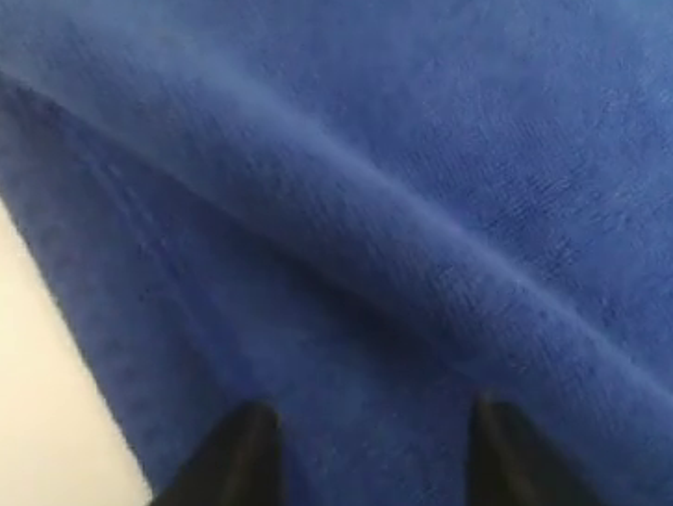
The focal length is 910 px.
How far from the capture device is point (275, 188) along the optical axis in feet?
0.438

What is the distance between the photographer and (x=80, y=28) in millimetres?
127

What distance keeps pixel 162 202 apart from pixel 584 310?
71mm

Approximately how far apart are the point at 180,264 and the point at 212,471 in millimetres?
48

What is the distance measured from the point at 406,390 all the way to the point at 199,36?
63 millimetres

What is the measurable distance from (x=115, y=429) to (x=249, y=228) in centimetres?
3.9

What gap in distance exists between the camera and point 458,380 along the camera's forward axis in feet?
0.474

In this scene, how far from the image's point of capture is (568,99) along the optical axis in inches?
6.27

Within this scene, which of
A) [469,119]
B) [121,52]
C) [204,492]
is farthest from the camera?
[469,119]

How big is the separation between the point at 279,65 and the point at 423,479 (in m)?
0.068

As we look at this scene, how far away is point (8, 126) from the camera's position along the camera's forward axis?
0.137m

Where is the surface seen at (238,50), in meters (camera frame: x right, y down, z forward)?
(-0.015, -0.032, 0.142)

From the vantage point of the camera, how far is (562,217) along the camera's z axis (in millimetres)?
154

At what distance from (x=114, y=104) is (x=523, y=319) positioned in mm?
69

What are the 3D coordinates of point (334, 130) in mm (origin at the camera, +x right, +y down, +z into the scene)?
(0, -20, 145)

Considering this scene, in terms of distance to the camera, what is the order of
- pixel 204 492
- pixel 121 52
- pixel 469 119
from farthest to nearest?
pixel 469 119, pixel 121 52, pixel 204 492

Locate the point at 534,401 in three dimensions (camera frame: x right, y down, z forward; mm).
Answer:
(31, 23, 144)

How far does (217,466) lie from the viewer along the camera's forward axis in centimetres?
9.7

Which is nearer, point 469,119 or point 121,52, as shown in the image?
point 121,52

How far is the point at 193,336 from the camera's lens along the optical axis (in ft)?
0.446

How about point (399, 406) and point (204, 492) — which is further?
point (399, 406)

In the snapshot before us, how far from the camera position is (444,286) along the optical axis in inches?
5.46

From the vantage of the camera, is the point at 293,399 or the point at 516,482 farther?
the point at 293,399
